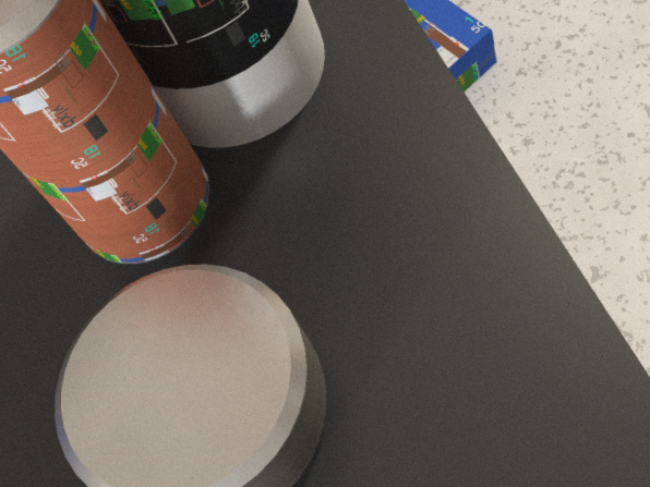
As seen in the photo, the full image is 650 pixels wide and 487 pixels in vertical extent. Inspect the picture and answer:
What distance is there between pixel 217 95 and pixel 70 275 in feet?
0.293

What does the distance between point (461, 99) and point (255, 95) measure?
7.8 centimetres

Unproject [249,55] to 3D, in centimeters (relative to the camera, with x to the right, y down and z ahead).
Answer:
(-2.7, -6.7, 41.0)

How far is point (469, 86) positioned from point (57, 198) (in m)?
0.727

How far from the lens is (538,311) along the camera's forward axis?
38.8 centimetres

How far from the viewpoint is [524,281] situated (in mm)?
394

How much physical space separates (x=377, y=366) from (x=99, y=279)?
11.5 cm

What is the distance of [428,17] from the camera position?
1.059 metres

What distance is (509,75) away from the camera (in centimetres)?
106.8

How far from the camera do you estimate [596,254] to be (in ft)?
3.162

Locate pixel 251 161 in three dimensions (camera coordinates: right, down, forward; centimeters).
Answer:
(-2.8, -3.2, 44.5)

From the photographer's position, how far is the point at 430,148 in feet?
1.405

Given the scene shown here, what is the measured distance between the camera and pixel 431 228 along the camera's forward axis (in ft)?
1.353

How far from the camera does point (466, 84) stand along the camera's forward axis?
106.4cm

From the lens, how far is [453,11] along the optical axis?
105.6cm

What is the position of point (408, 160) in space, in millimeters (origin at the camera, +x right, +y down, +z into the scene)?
(31, -31, 428)
